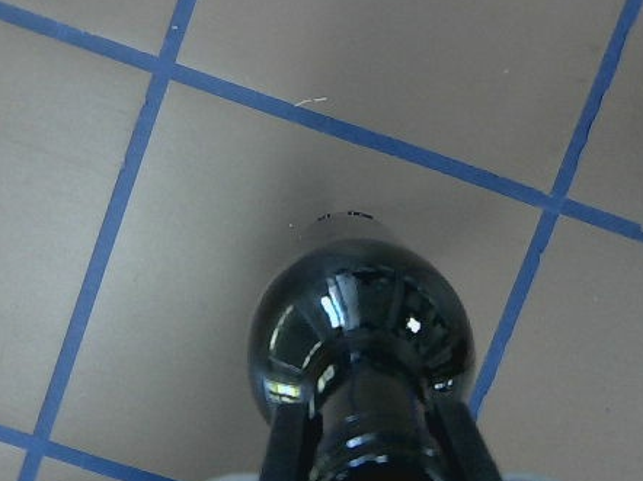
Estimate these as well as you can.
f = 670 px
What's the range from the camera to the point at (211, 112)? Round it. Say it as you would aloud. fifteen inches
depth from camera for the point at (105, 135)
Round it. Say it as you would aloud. fifteen inches
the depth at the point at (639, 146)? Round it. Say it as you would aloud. fifteen inches
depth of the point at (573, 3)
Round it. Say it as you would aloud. fifteen inches
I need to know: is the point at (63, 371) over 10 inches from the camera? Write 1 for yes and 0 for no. 1
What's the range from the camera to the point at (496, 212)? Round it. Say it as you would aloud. sixteen inches
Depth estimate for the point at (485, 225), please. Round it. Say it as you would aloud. sixteen inches
